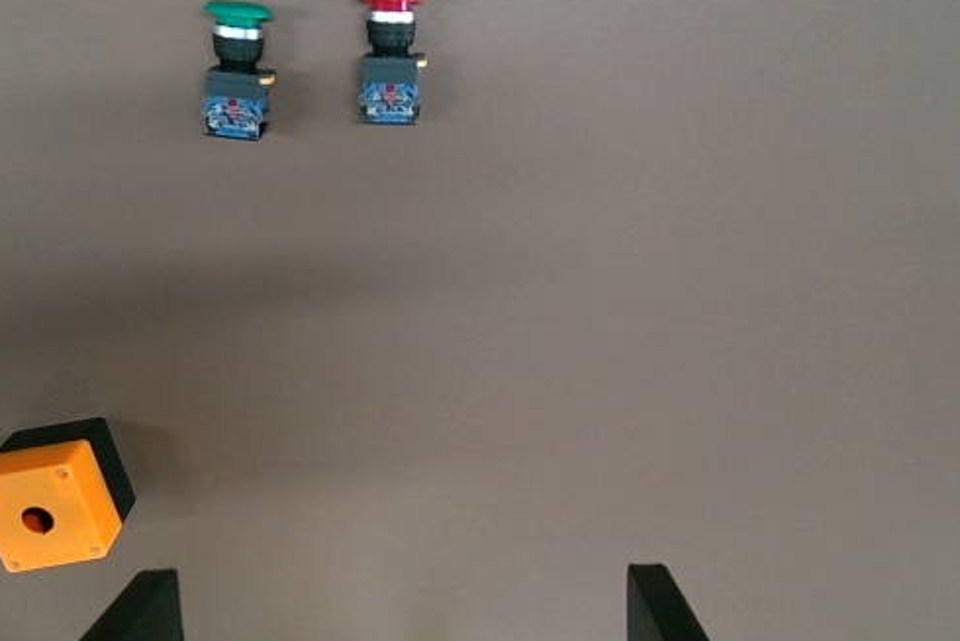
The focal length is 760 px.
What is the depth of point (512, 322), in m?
0.547
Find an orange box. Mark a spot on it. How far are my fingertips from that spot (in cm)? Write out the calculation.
Where the fingertips would meet: at (404, 579), depth ~ 16.4 cm
Orange box: at (51, 496), depth ~ 50.7 cm
Ahead = object depth - fingertip depth = 50.7 - 16.4 = 34.3 cm
Right of the fingertips ~ -26.1 cm
Down from the fingertips ~ 7.1 cm
Straight-line distance = sqrt(ahead**2 + right**2 + down**2) = sqrt(34.3**2 + (-26.1)**2 + 7.1**2) = 43.7 cm
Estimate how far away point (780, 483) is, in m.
0.609
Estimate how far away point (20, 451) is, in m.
0.530
